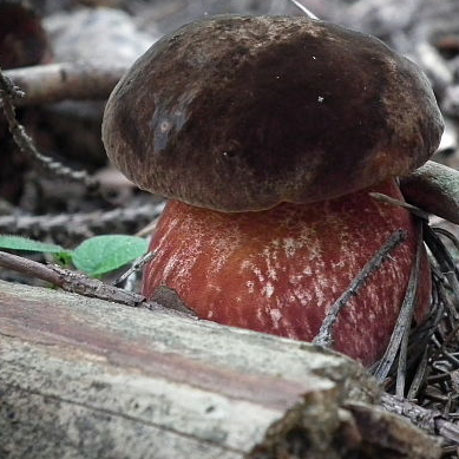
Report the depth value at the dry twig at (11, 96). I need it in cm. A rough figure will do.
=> Maybe 33 cm.
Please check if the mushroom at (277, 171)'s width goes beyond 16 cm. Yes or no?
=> no
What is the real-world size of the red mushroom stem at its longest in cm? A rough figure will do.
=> I'd put the red mushroom stem at 7 cm.
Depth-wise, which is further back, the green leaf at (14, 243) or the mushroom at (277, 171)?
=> The green leaf is farther.
